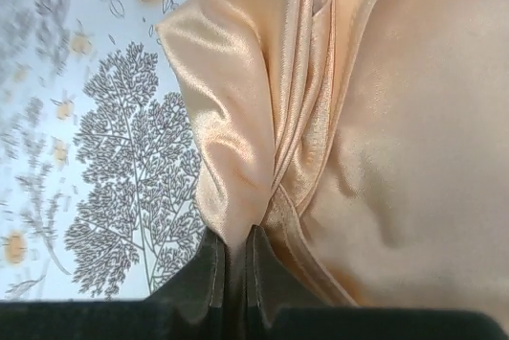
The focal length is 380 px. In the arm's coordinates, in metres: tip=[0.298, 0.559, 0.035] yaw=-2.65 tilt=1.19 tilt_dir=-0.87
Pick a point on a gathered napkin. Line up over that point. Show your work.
Gathered napkin: at (364, 91)
Spot straight below the gripper: (238, 235)
Gap right in the image ≈ 0.052 m
Gap up in the image ≈ 0.053 m
Image right, in the arm's axes = (cos(yaw), sin(yaw)) = (cos(-2.65), sin(-2.65)) = (-0.882, -0.472)
Image up, in the arm's axes = (-sin(yaw), cos(yaw)) = (0.472, -0.882)
Move = gap right × image right + gap up × image up = 0.052 × (-0.882, -0.472) + 0.053 × (0.472, -0.882) = (-0.021, -0.071) m
Goal = tip + move = (0.298, 0.559) + (-0.021, -0.071) = (0.277, 0.488) m
Length of the move = √((-0.021)² + (-0.071)²) = 0.074 m
Lined up before moving (within 0.02 m)? 0.074 ≥ 0.02, so no
